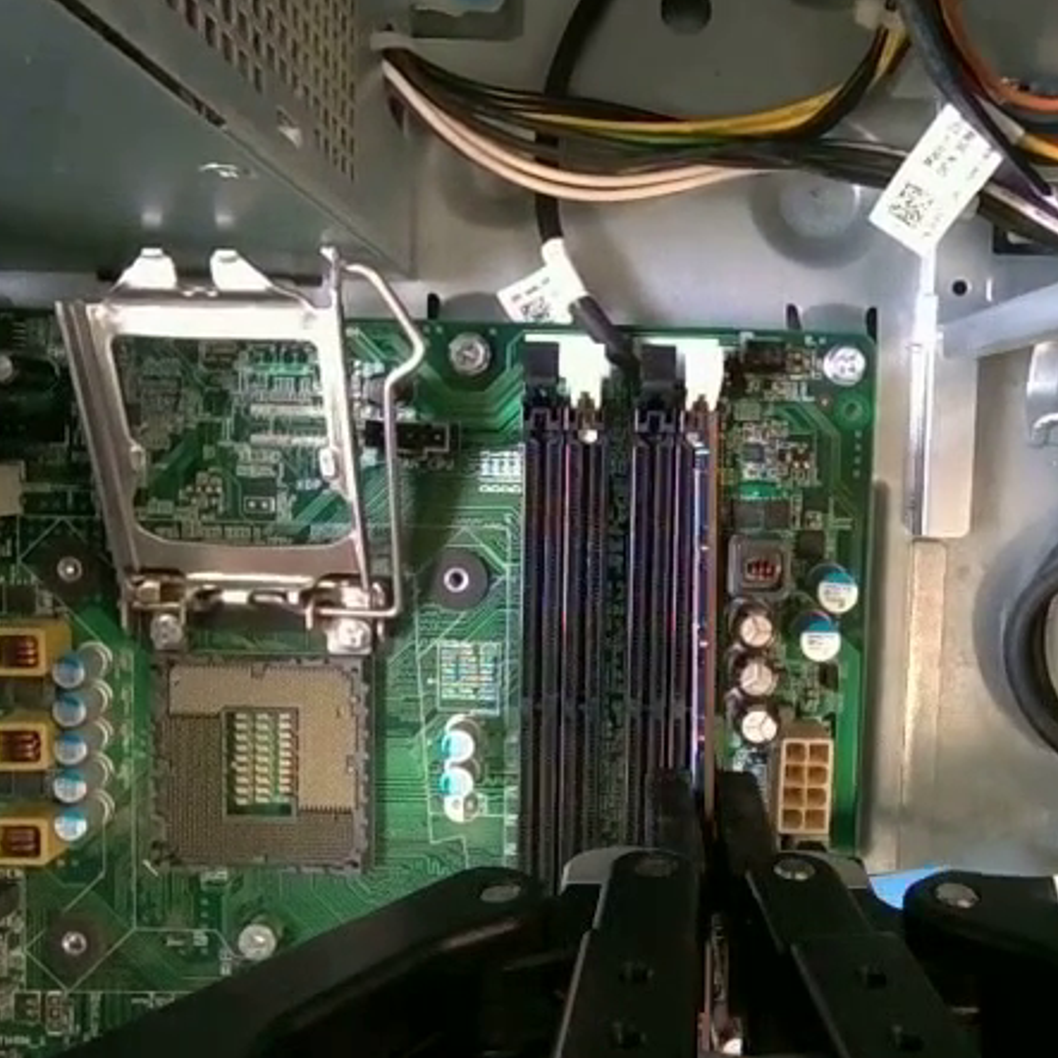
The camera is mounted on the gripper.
**Sweeping your eyes across the image from left to right, which do you reach first, the CPU socket or the ram?**
the CPU socket

**Counting the CPU socket and the ram, how many lie further left in the image than the ram: none or one?**
one

